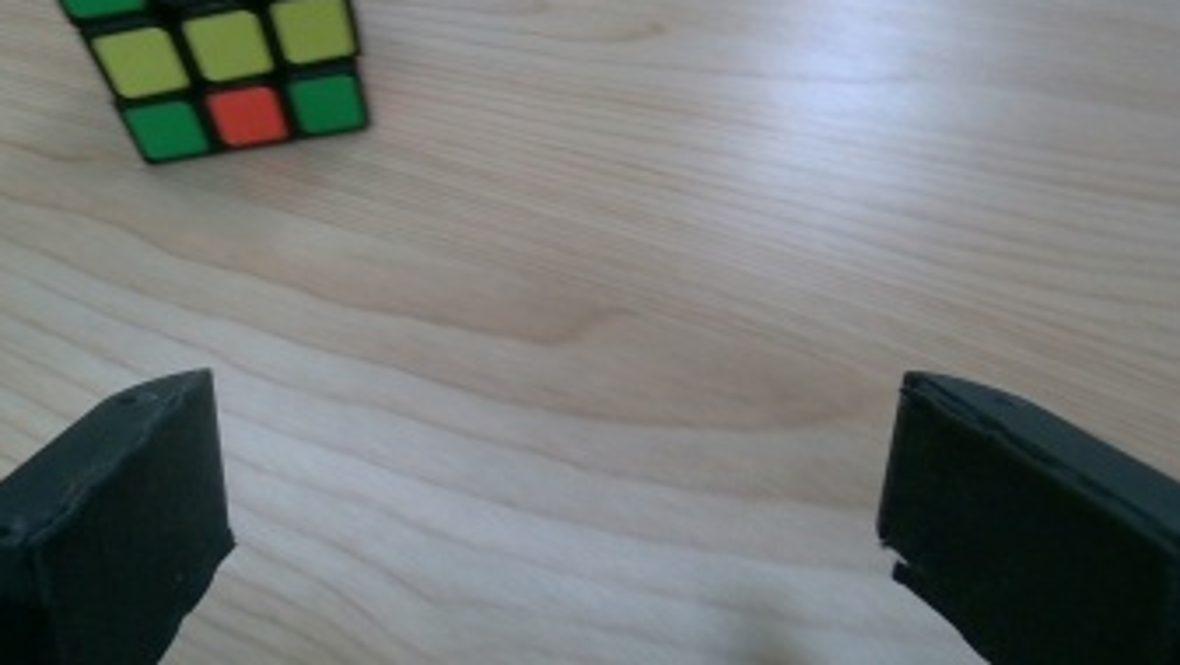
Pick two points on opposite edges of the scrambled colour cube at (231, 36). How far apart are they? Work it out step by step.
Physical size ≈ 5.4 cm
Edges: (93, 50), (354, 24)
Size in pixels = √((354 - 93)² + (50 - 24)²) = 262 px
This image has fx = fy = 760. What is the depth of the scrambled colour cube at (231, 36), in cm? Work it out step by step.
Distance = focal length × physical size / size in pixels = 760 × 5.4 / 262 = 15.7 cm
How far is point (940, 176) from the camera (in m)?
0.170
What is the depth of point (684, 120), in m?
0.184
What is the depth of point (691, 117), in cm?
18.5
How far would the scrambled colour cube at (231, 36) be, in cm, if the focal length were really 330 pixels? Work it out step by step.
Distance = focal length × physical size / size in pixels = 330 × 5.4 / 262 = 6.8 cm
